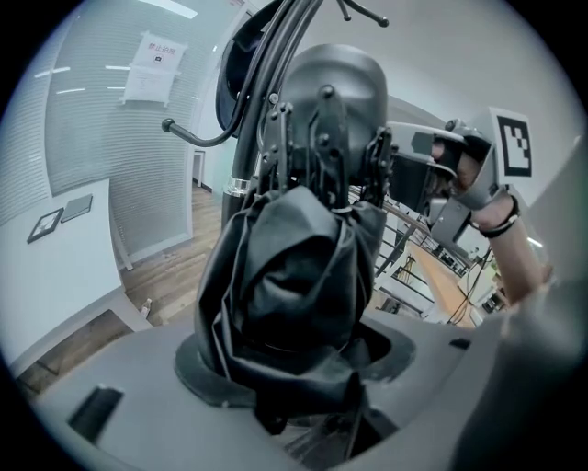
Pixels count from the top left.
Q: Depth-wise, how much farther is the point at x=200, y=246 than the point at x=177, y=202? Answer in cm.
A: 26.5
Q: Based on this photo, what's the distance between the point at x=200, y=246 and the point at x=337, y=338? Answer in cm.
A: 162.9
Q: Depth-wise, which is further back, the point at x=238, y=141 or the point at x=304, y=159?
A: point at x=238, y=141
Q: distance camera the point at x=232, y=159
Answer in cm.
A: 190.8
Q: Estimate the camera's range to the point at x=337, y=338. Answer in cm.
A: 6.8
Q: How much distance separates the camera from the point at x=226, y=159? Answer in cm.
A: 196.8
